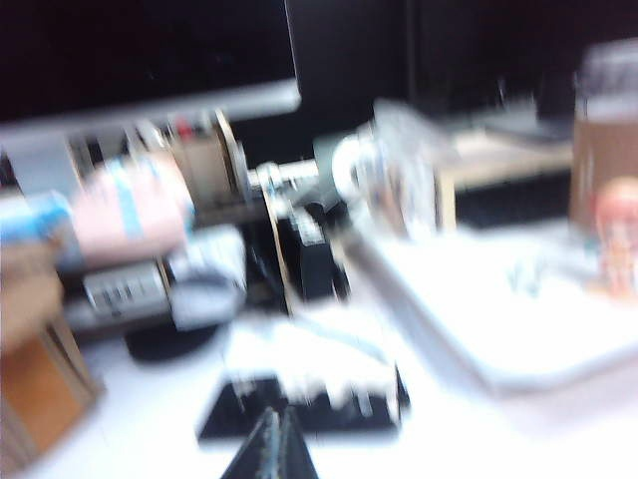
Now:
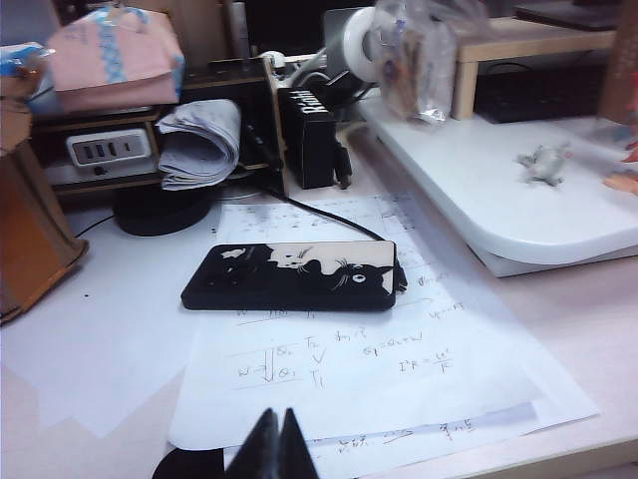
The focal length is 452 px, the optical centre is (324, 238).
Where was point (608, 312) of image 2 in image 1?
[605, 421]
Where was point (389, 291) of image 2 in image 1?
[396, 420]
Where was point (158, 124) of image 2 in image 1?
[170, 264]
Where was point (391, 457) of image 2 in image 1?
out of view
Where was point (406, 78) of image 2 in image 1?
[392, 204]
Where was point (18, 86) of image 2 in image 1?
[44, 243]
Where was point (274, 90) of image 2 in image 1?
[274, 223]
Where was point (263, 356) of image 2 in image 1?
out of view
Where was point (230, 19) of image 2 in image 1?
[232, 161]
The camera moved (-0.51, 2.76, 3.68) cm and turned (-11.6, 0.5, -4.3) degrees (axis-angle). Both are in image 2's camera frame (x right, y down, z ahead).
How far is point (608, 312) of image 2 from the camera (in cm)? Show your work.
In image 1: (605, 421)
Lens distortion: small
With the camera's turn undone = (605, 421) rotated by (11.6, -0.5, 4.3) degrees = (572, 339)
Shift in x = 572 - 608 = -36 px
Pixels from centre = 572 - 324 = 248 px
Depth = (focal length * move right - pixels from centre * move ahead) / shift = (452 * (-0.51) - 248 * 3.68) / (-36) = (-230.52 - 912.64) / (-36) = -1143.16 / (-36) = 31.8 cm
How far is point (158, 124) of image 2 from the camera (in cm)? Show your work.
In image 1: (170, 264)
Lens distortion: small
With the camera's turn undone = (170, 264) rotated by (11.6, -0.5, 4.3) degrees = (166, 160)
Shift in y = 160 - 124 = 36 px
Pixels from centre = 160 - 238 = -78 px
Depth = (focal length * move down - pixels from centre * move ahead) / shift = (452 * 2.76 - (-78) * 3.68) / 36 = (1247.52 - (-287.04)) / 36 = 1534.56 / 36 = 42.6 cm
